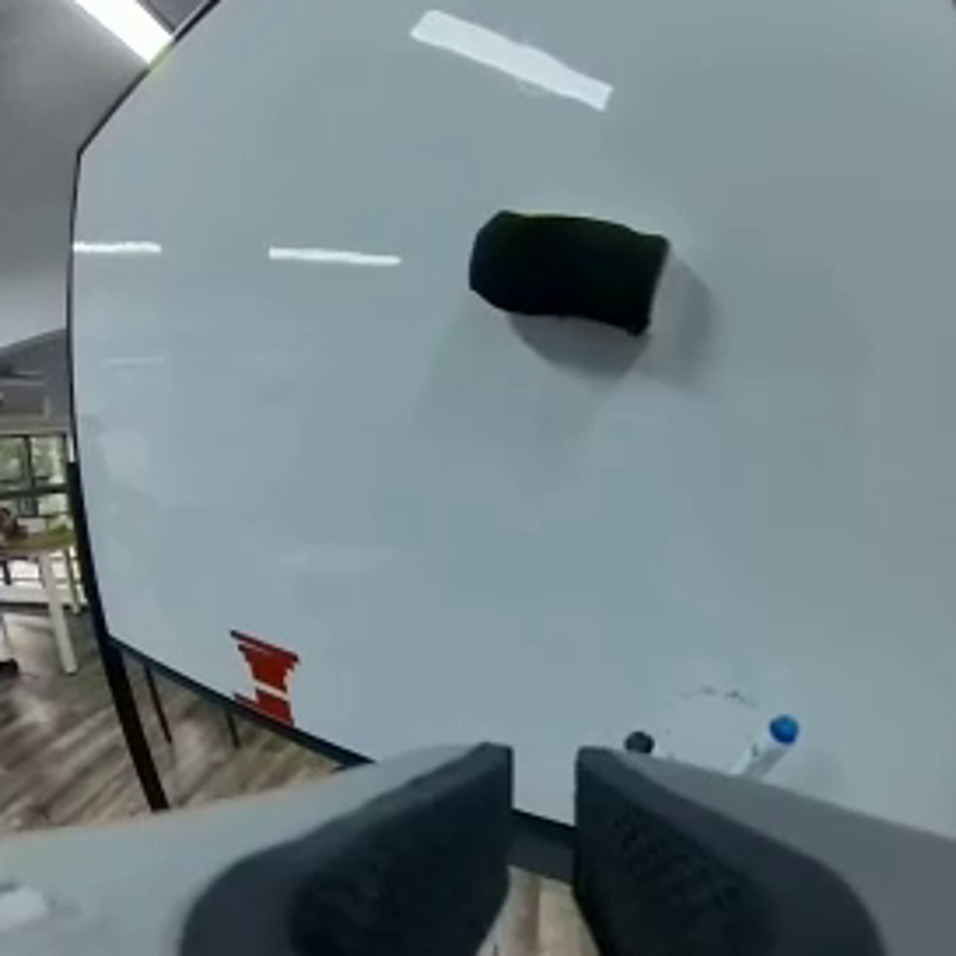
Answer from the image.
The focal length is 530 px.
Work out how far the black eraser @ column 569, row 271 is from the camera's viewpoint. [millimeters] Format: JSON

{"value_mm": 277}

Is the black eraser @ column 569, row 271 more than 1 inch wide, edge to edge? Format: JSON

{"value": true}

